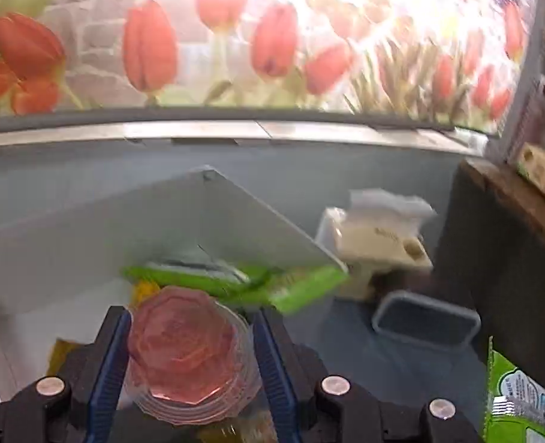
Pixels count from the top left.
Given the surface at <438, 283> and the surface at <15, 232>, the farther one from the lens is the surface at <438, 283>.
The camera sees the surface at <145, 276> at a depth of 14.4 in.
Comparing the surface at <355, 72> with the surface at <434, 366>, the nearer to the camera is the surface at <434, 366>.
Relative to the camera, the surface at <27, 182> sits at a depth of 15.6 in.
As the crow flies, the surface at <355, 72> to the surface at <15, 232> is 17.6 in.
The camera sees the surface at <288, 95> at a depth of 17.3 in.
